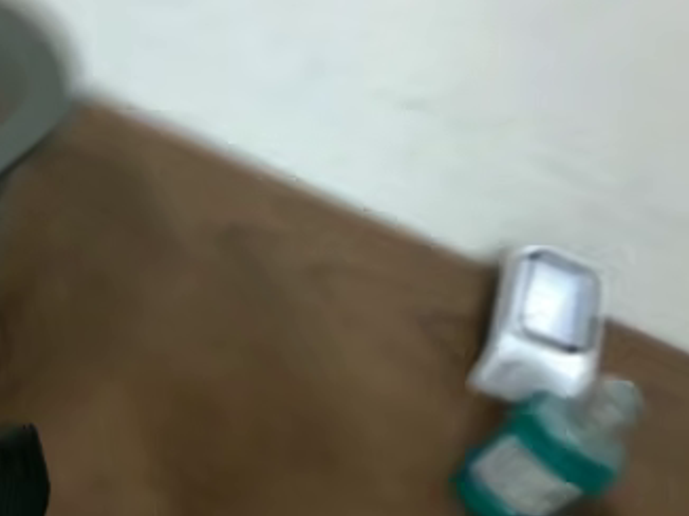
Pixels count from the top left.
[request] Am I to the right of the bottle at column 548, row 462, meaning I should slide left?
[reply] no
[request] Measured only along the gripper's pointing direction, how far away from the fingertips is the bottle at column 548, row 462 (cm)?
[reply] 26.2 centimeters
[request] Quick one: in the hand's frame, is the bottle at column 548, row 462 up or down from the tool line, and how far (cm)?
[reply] down by 26.6 centimeters
